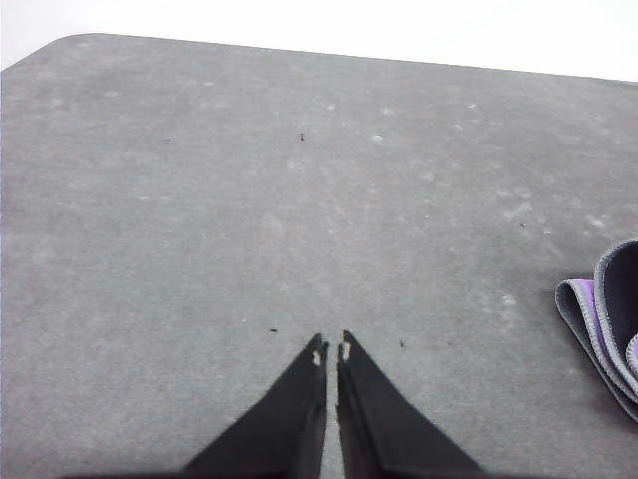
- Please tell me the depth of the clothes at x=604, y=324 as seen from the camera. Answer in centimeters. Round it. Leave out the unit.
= 26
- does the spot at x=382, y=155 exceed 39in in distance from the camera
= no
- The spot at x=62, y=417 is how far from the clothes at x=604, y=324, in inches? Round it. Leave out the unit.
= 11
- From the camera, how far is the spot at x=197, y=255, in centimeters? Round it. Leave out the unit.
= 30
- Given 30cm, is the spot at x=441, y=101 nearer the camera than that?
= no
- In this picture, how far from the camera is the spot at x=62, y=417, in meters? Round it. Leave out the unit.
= 0.21
